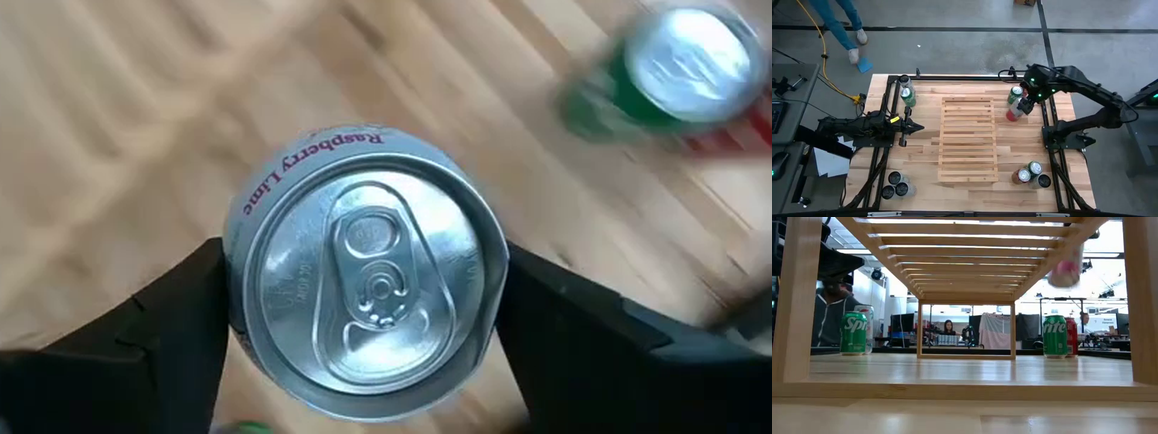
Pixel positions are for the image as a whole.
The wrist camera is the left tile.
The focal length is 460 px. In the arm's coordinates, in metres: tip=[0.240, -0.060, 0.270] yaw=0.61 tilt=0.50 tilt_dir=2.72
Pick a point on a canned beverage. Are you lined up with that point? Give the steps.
Canned beverage: pixel (360, 271)
Where the gripper would land: (372, 255)
Gap right in the picture: about 0.002 m
Gap up in the picture: about 0.000 m
Picture right, in the arm's axes = (cos(yaw), sin(yaw)) = (cos(0.61), sin(0.61)) = (0.820, 0.573)
Picture up, in the arm's axes = (-sin(yaw), cos(yaw)) = (-0.573, 0.820)
Move = gap right * picture right + gap up * picture up = 0.002 * (0.820, 0.573) + 0.000 * (-0.573, 0.820) = (0.002, 0.001) m
New position = tip + move = (0.240, -0.060) + (0.002, 0.001) = (0.242, -0.059) m
Distance to move = sqrt(0.002^2 + 0.001^2) = 0.002 m
Lined up (within 0.02 m)? 0.002 < 0.02, so yes
